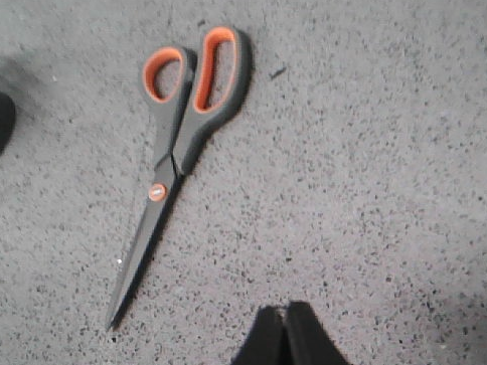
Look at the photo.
Operator: Please tell me how long the scissors handle at (x=203, y=119) is.
Robot: About 8.1 cm, I think.
Operator: Estimate the distance from the camera to the scissors handle at (x=203, y=119).
Robot: I'd say 29.5 cm.
